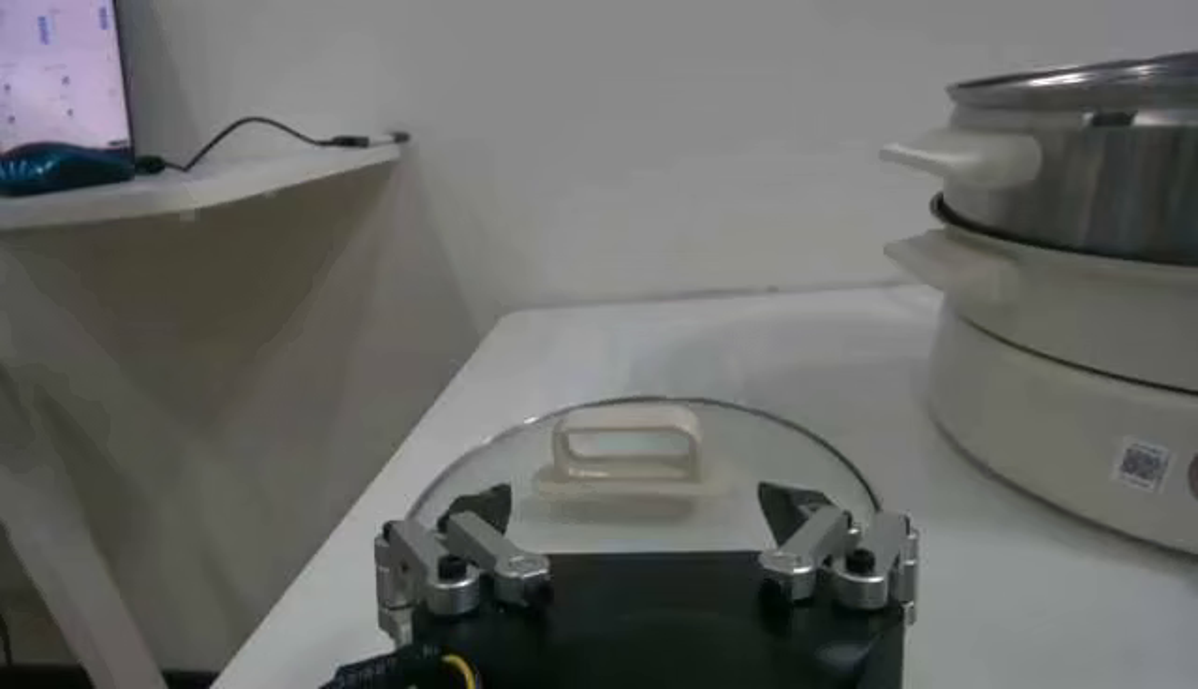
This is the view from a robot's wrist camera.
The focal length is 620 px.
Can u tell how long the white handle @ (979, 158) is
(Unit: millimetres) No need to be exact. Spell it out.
Eighty-four millimetres.

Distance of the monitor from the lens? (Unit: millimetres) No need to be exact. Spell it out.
Six hundred eighty-five millimetres.

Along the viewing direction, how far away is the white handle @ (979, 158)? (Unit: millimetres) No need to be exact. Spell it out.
Two hundred ninety-five millimetres.

